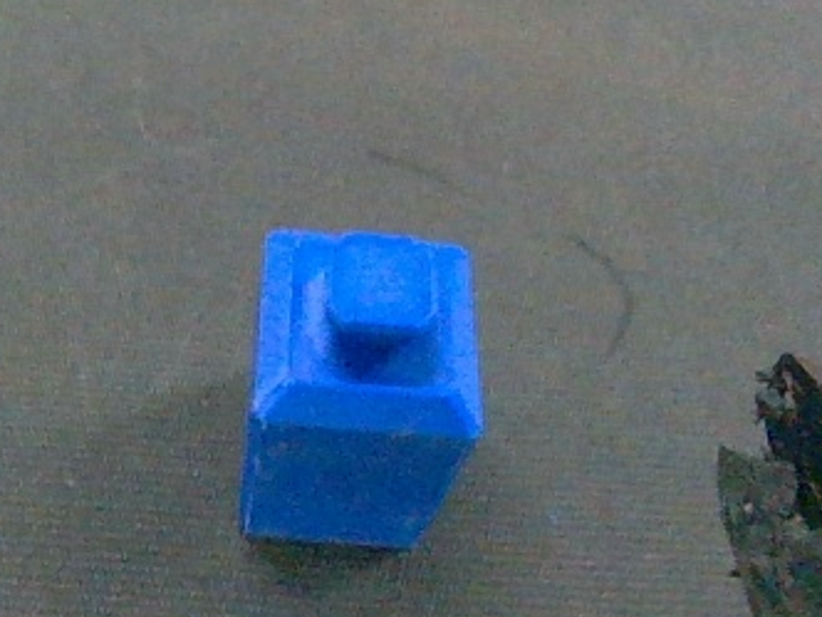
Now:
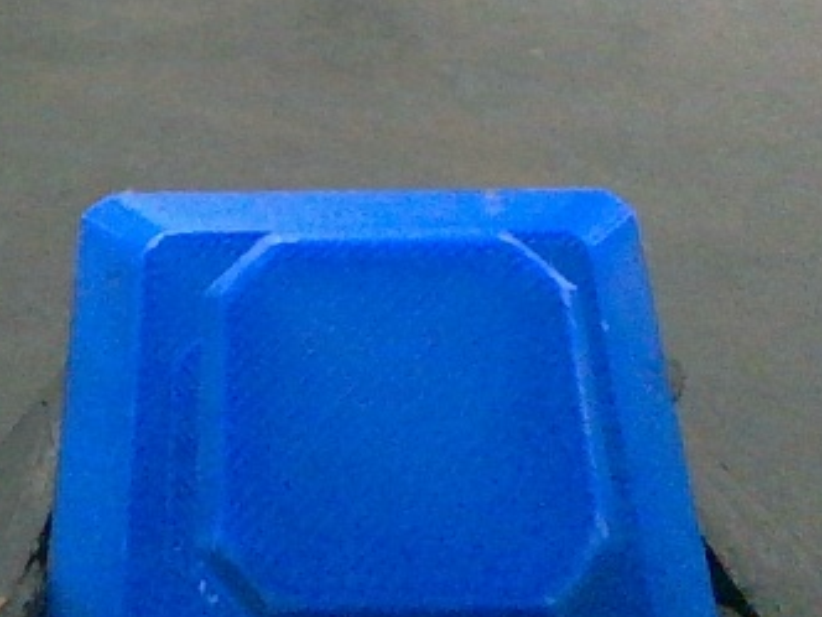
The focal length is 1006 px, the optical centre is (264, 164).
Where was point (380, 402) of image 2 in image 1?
moved
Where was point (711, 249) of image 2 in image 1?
[787, 155]
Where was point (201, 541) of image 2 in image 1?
moved
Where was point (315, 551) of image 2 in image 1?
moved
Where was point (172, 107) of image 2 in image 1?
out of view
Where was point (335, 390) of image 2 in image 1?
moved
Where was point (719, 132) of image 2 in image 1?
out of view
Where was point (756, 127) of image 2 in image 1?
out of view
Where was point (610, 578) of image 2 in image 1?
on the gripper
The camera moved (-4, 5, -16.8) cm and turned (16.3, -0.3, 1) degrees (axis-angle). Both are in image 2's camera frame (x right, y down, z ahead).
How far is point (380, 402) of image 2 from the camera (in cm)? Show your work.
Match in image 1: it moved, so can't triangulate
Depth: about 6.9 cm
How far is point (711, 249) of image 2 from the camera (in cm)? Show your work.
Match in image 1: (787, 155)
Lens distortion: small
Corrected for the turn = (787, 155) rotated by (-16.3, 0.3, -1) degrees = (816, 439)
Disparity in y = 439 - 249 = 190 px
Pixels from centre = 439 - 164 = 275 px
Depth = (focal length * move down - pixels from centre * move ahead) / disparity = (1006 * 5 - 275 * (-16.8)) / 190 = (5030 - (-4620)) / 190 = 9650 / 190 = 50.8 cm
